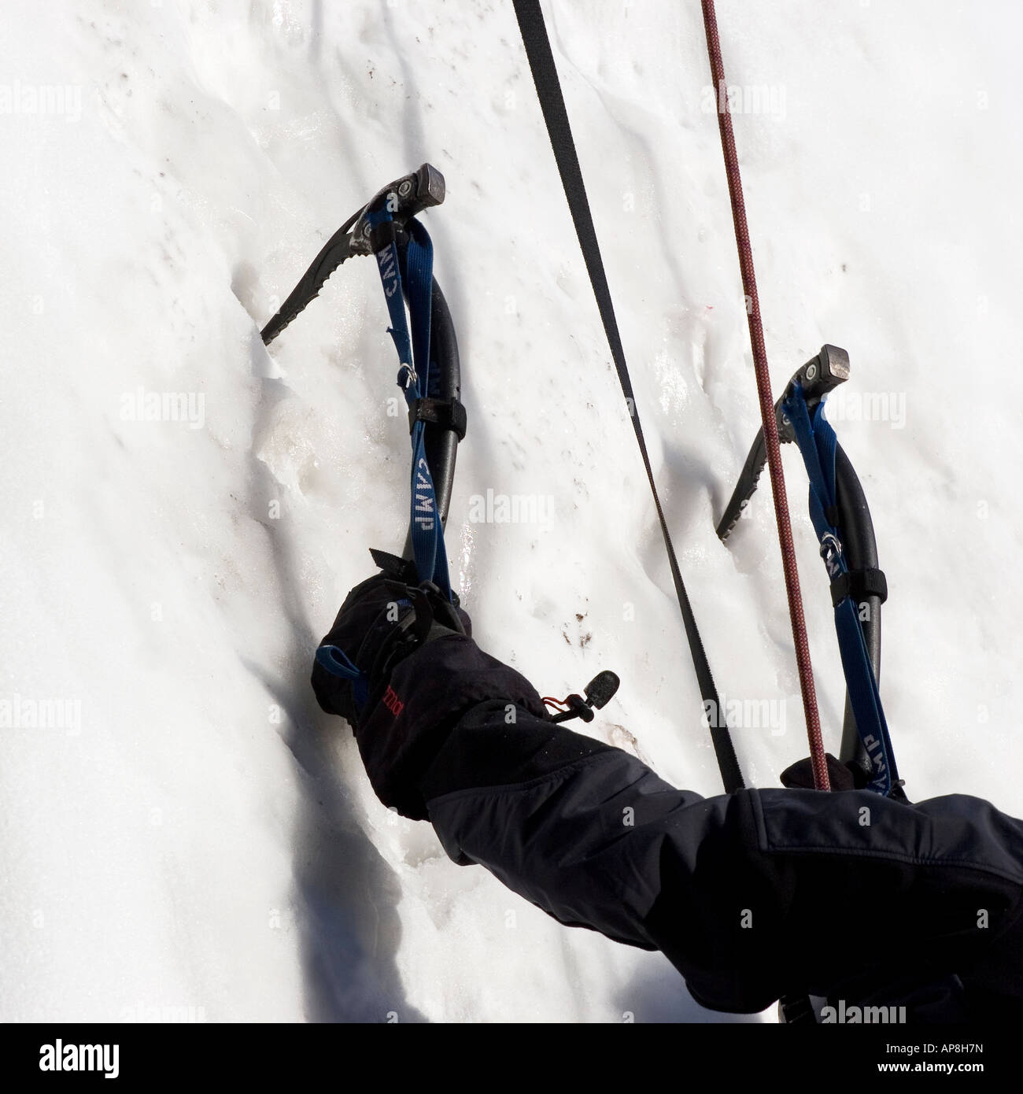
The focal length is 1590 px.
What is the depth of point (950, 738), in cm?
178.0
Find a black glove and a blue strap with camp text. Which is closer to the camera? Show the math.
Black glove: at (378, 641), depth ≈ 122.6 cm
Blue strap with camp text: at (847, 609), depth ≈ 152.1 cm
Compare the depths: 122.6 < 152.1
Closer to the camera: black glove
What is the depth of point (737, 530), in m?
1.823
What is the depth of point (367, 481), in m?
1.490
